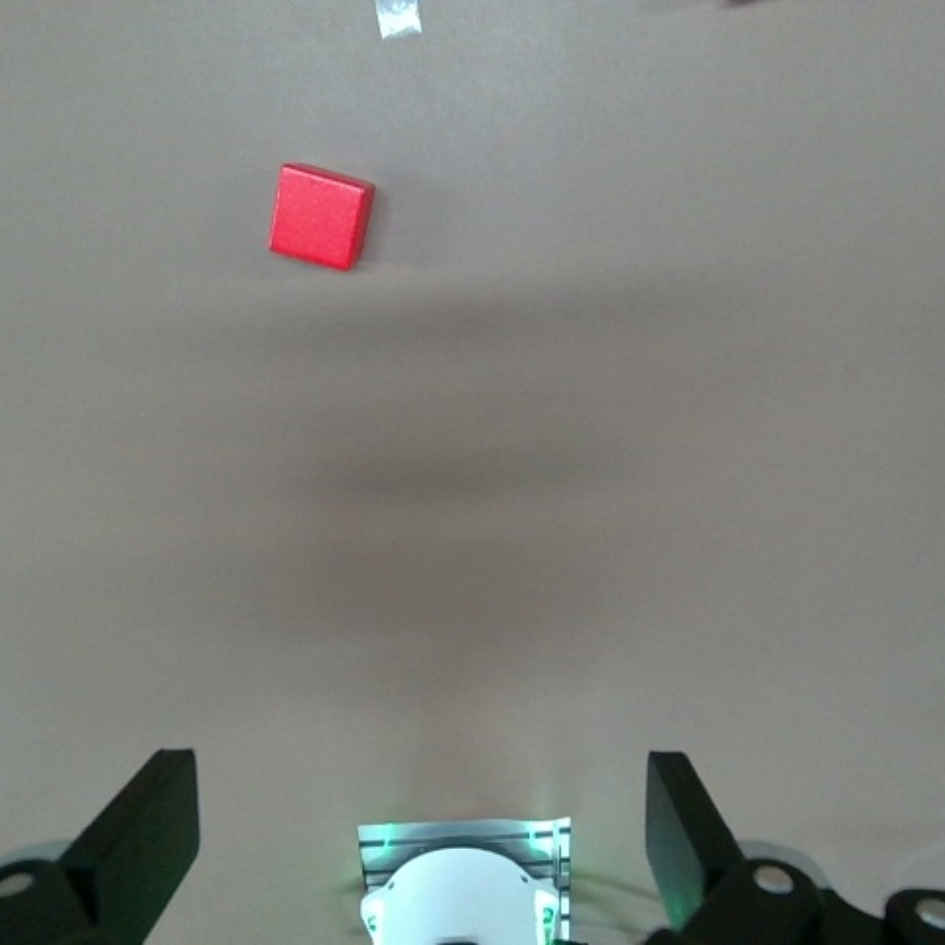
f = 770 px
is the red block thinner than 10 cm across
Yes
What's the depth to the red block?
44.1 cm
